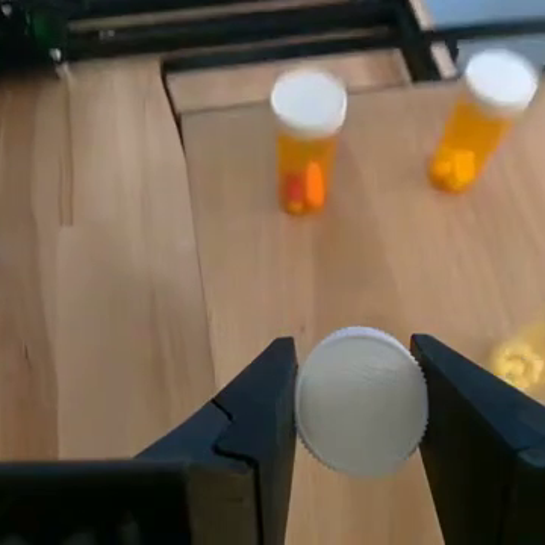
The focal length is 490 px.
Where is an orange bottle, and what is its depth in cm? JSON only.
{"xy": [308, 97], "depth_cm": 17.1}
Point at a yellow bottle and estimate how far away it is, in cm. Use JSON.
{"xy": [500, 77], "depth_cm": 17.8}
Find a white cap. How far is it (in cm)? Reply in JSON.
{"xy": [362, 391], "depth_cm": 9.1}
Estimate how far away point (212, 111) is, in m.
0.24
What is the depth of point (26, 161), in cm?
39.6
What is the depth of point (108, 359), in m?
0.34
